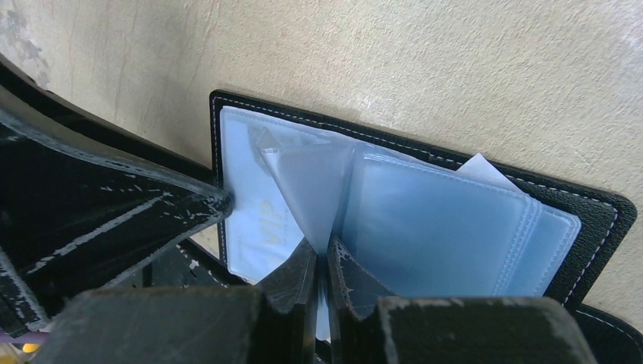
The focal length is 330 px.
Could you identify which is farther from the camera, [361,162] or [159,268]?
[159,268]

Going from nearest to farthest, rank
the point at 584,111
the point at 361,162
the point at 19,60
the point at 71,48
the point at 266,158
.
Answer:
the point at 584,111 → the point at 361,162 → the point at 266,158 → the point at 71,48 → the point at 19,60

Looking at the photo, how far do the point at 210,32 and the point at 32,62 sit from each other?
0.181 metres

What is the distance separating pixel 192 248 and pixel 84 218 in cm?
10.7

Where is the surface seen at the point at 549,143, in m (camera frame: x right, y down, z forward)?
(0.065, -0.013, 0.096)

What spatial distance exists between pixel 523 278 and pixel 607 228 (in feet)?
0.090

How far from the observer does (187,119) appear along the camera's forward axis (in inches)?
6.74

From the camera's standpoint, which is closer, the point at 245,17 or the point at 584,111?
the point at 584,111

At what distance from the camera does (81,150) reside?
0.101m

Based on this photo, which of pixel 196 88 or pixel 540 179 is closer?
pixel 540 179

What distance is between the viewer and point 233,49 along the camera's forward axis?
0.458 ft

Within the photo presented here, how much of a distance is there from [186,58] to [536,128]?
0.485 ft

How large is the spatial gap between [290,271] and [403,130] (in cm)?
6.2

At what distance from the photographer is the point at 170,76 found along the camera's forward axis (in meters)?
0.166

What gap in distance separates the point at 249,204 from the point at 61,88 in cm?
17.5

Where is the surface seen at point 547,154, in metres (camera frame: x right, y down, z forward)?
(0.066, -0.010, 0.098)

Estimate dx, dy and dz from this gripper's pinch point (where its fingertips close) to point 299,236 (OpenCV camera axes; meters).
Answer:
(-0.011, -0.003, 0.006)

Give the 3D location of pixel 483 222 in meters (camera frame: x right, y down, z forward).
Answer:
(0.051, 0.012, 0.106)

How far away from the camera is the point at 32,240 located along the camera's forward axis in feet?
0.353

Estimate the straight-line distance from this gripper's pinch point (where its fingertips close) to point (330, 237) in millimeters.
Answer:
17

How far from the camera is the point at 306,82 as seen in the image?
128 millimetres

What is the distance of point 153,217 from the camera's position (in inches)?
5.17

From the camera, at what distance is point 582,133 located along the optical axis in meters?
0.091

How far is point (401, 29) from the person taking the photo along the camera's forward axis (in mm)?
104

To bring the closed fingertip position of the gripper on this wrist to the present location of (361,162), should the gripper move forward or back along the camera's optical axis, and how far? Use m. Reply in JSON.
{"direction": "back", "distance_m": 0.026}

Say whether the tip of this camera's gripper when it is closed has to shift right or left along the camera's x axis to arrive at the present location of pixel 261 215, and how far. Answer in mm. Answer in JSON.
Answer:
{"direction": "left", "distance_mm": 30}

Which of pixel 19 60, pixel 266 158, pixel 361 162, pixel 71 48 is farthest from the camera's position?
pixel 19 60
